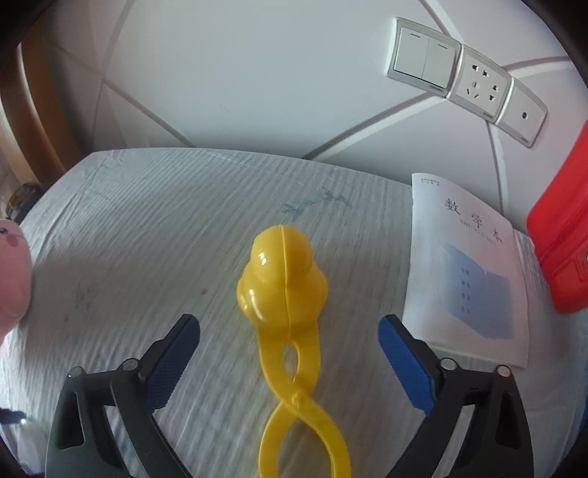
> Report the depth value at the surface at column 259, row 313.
117 mm
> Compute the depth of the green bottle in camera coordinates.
not in this picture
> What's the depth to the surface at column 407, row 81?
184 mm
